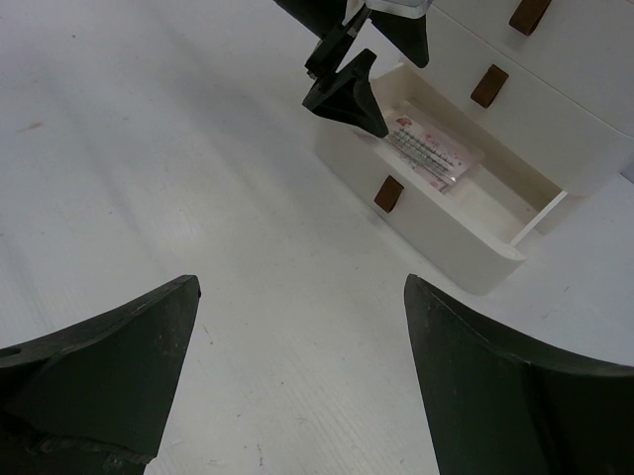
> Work out how far the gripper fingertips are from the small brown handle at pixel 485,93. Roughly is fine.
Straight-line range from the fingertips to the small brown handle at pixel 485,93: 335mm.
